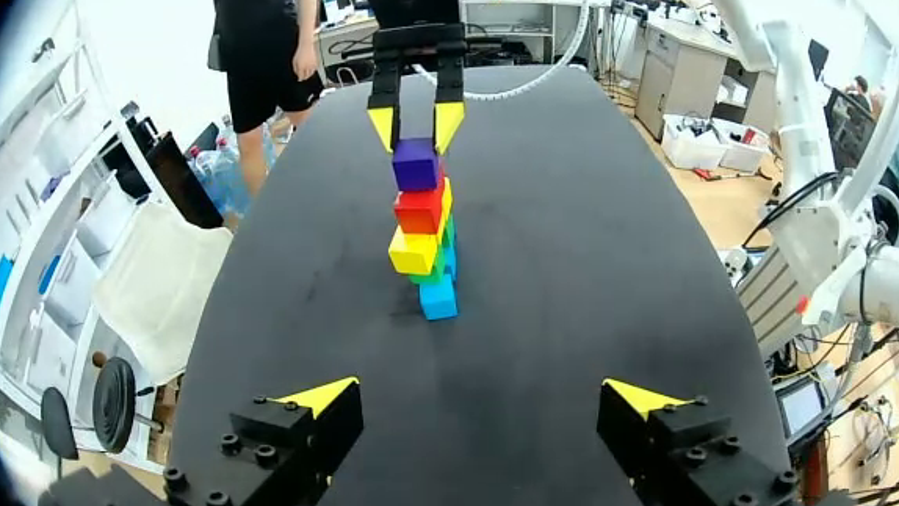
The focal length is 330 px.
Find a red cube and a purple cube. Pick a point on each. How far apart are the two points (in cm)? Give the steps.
Red cube: at (417, 209), depth: about 24.2 cm
Purple cube: at (417, 162), depth: about 22.5 cm
Gap across the image: about 3.2 cm
Depth gap = 24.2 - 22.5 = 1.7 cm
Straight-line distance = sqrt(gap across the image^2 + depth gap^2) = sqrt(3.2^2 + 1.7^2) = 3.6 cm
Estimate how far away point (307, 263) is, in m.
0.369
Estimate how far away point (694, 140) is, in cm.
152.6
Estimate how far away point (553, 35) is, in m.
2.175
